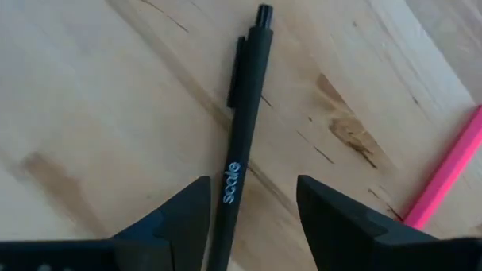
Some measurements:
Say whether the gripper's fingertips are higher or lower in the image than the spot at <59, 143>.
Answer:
In the image, the gripper's fingertips appear lower than the spot at <59, 143>.
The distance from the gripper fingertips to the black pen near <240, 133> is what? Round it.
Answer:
It measures 2 centimetres.
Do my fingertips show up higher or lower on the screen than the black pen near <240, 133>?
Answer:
In the frame, the fingertips appear lower than the black pen near <240, 133>.
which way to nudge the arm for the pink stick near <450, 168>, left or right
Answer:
That's right.
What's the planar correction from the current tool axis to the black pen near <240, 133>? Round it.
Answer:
Move 1 centimetre to the left and 2 centimetres up.
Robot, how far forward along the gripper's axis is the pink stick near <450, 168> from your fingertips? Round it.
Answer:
The pink stick near <450, 168>: 1 centimetre.
